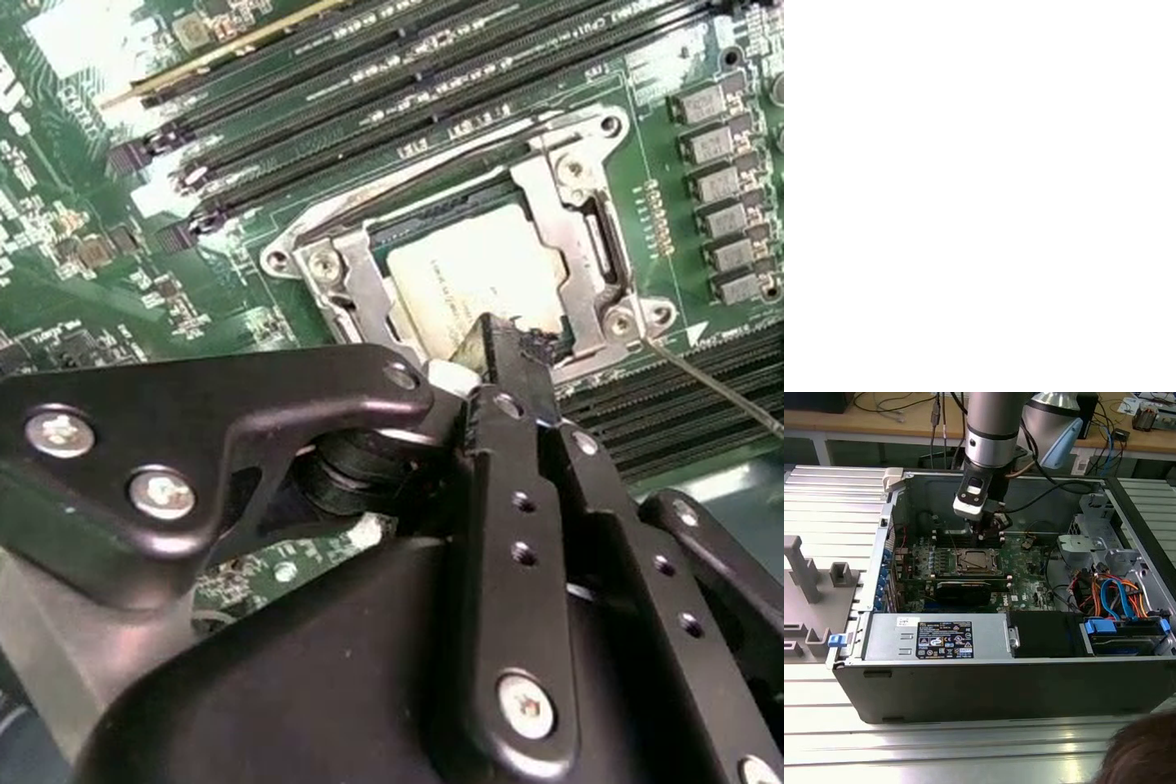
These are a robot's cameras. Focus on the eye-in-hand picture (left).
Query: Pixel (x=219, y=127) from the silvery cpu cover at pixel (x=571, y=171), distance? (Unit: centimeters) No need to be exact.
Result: 9 cm
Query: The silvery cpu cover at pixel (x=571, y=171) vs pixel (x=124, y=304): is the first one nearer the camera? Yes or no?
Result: Yes
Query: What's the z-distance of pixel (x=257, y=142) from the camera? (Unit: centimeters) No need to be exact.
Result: 18 cm
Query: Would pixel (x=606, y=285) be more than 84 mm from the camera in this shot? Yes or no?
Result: Yes
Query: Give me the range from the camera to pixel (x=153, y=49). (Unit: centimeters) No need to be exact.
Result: 17 cm
